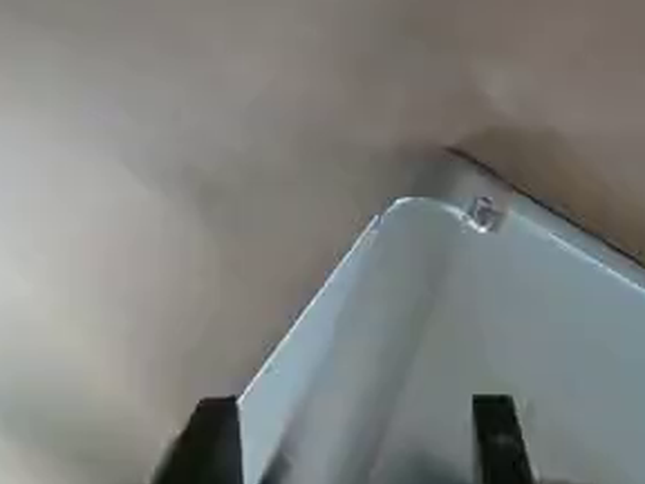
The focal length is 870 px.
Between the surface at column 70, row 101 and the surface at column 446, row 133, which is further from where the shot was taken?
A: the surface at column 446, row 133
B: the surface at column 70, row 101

B

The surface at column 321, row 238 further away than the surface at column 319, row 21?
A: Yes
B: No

A

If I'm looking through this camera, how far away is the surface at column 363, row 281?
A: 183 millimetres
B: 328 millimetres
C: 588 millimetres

A

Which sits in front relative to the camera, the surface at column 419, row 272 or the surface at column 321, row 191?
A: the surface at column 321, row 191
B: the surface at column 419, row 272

B

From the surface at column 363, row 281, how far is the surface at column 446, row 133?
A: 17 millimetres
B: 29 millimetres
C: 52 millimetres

C

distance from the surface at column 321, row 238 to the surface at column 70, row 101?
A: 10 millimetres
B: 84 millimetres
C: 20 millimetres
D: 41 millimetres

B

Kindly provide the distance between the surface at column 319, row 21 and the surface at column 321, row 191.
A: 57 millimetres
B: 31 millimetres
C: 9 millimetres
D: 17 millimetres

A

